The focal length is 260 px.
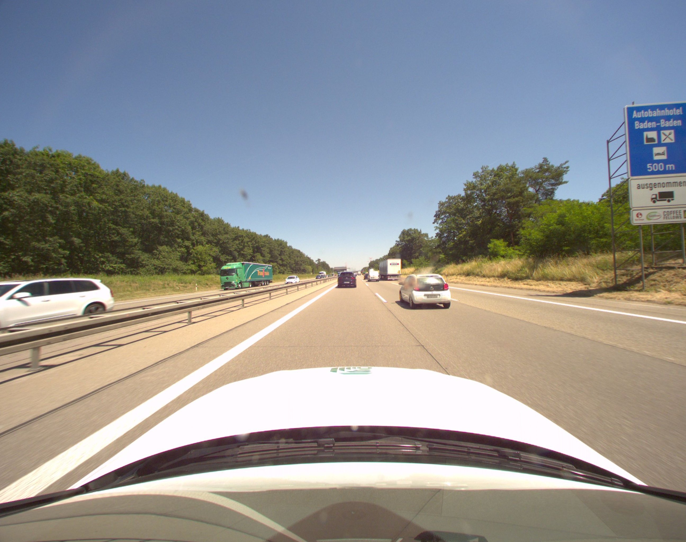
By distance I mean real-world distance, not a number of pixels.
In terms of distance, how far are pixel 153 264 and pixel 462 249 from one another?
183 feet

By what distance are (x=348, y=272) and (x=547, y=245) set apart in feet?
63.6

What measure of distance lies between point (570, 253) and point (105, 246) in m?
68.5

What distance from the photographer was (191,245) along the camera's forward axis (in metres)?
57.4

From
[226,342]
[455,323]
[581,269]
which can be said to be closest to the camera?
[226,342]

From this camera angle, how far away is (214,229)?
71.5 meters

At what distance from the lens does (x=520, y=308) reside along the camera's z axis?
10287 millimetres

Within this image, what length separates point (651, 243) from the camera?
51.5ft

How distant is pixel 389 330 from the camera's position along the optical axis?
668 centimetres

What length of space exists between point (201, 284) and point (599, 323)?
4871 cm

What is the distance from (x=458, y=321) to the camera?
778cm

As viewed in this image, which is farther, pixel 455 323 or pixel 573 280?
pixel 573 280

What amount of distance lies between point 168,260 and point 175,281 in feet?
41.2

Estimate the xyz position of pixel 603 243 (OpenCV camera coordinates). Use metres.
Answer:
(18.29, -1.88, 18.40)

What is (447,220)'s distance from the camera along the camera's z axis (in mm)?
62159

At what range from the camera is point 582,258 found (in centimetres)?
1872

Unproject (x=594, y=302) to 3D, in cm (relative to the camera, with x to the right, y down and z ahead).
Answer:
(1146, 150, 1195)

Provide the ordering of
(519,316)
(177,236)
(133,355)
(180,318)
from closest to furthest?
(133,355) → (519,316) → (180,318) → (177,236)

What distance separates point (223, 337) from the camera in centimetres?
621

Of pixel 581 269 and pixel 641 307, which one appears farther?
pixel 581 269

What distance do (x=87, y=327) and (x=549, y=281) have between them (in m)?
25.0

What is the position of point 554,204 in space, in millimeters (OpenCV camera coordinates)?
(26458, -8132, 32797)

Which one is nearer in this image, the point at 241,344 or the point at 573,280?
the point at 241,344
